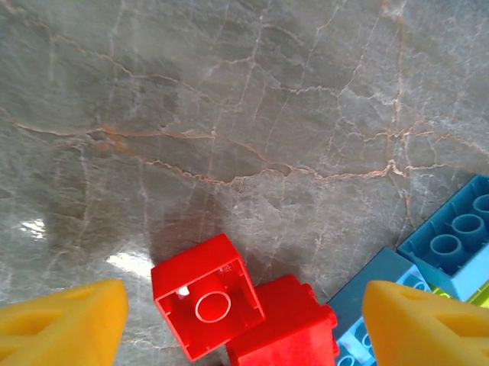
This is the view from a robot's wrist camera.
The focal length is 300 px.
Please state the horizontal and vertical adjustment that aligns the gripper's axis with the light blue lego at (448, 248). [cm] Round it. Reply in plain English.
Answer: Move 10 centimeters right and 2 centimeters down.
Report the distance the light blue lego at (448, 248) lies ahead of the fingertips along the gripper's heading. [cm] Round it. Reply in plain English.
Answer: Close to 5 centimeters.
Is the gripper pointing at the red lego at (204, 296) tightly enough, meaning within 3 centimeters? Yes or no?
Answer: yes
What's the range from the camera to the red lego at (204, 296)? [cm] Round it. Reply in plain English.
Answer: Somewhere near 10 centimeters.
